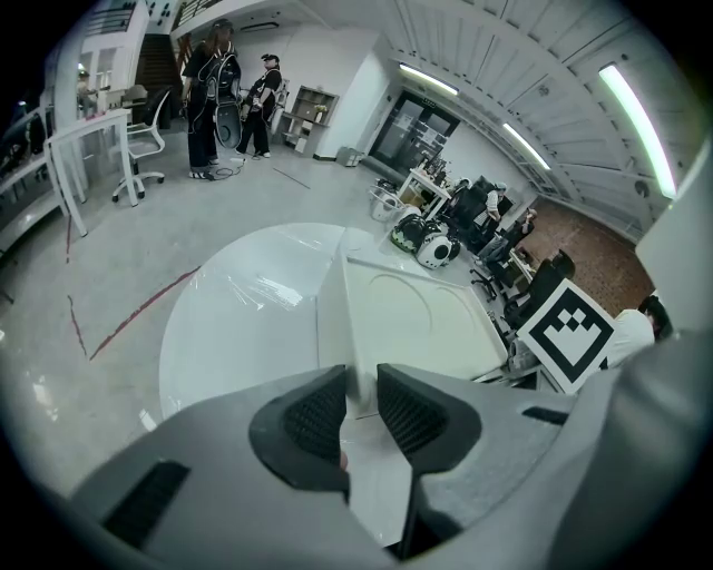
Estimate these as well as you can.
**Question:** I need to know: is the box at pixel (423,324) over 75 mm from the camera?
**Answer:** yes

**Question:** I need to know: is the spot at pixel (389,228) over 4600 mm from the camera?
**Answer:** no

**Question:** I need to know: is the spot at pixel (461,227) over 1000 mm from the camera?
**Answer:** yes

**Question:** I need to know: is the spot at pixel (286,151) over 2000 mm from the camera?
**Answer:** yes

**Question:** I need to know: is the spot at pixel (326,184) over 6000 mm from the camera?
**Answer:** no

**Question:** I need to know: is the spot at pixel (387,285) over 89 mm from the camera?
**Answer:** yes

